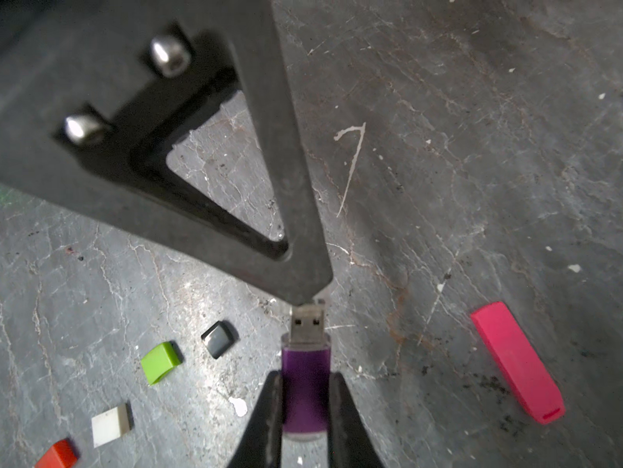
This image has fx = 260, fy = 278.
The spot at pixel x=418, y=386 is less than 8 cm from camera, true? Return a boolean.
False
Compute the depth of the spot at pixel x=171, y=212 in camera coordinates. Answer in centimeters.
6.1 cm
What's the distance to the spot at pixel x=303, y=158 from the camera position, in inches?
2.4 in
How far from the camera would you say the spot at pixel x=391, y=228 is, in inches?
6.9 in
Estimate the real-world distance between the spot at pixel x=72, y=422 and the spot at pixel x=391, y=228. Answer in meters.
0.239 m
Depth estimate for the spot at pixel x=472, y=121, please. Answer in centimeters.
18.6 cm
